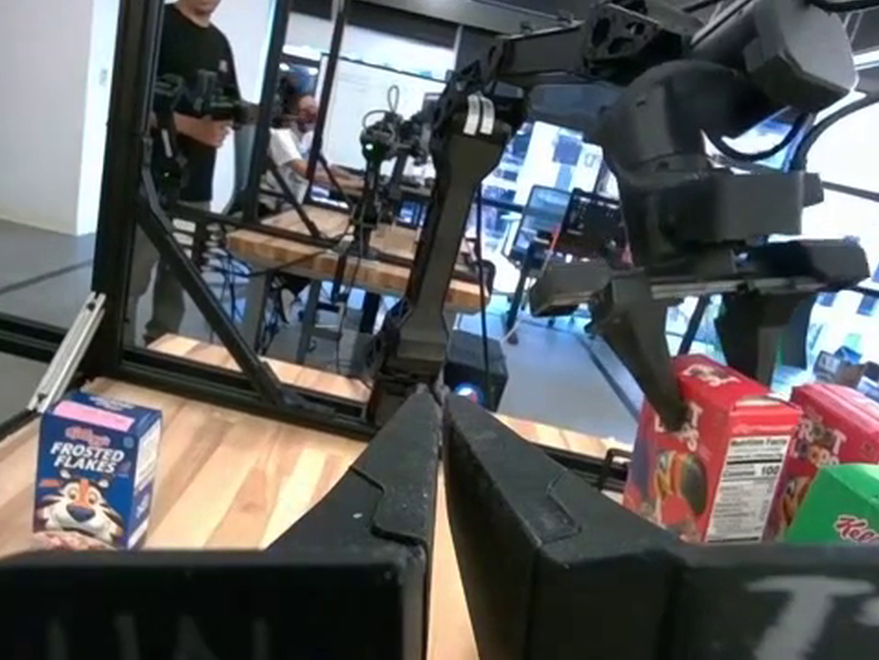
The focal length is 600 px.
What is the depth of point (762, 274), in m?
0.339
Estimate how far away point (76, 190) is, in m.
3.690
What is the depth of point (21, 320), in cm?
78.8
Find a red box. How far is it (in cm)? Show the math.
Location: (714, 466)
Endpoints: (638, 429), (779, 476)
Span in pixels = √((779 − 638)² + (476 − 429)²) = 149 px
True span ≈ 8.0 cm
Depth = focal length × true span / span in pixels = 600 × 8.0 / 149 = 32.2 cm
